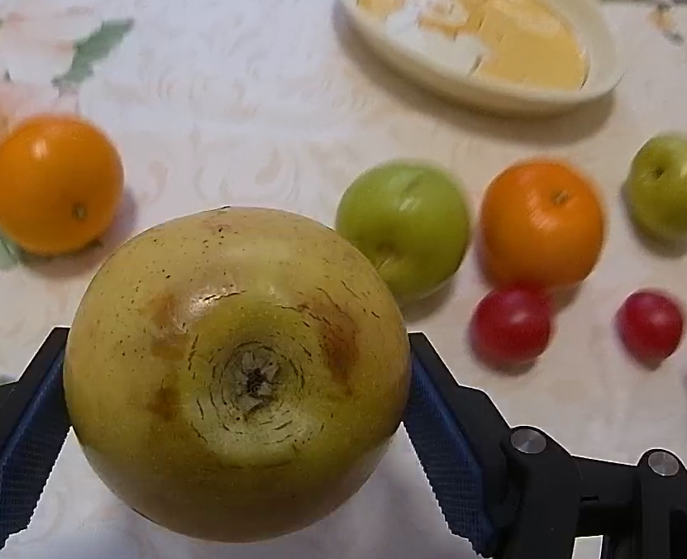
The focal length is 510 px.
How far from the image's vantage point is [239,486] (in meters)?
0.076

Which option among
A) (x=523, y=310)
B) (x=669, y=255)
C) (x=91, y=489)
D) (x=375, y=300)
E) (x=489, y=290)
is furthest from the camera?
(x=669, y=255)

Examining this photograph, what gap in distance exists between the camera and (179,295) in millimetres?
78

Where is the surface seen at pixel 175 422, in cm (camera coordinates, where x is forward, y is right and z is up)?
(7.3, -2.5, -2.2)

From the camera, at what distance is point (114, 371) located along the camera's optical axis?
0.075m

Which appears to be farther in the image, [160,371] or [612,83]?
[612,83]

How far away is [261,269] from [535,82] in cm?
26.6

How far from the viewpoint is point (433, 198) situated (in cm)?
17.9

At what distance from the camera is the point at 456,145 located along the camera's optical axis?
0.837 feet

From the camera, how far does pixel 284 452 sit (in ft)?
0.252

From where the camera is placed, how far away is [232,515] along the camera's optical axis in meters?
0.079

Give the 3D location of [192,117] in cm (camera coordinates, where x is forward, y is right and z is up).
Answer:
(24.2, -7.6, 8.2)

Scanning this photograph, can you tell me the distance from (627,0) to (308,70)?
799 millimetres

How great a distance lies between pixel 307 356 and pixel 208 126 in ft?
0.633

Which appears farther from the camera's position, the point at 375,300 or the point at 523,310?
the point at 523,310

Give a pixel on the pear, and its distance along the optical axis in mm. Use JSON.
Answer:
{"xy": [236, 373], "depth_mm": 77}

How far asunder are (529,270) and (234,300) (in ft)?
0.485

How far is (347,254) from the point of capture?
96mm
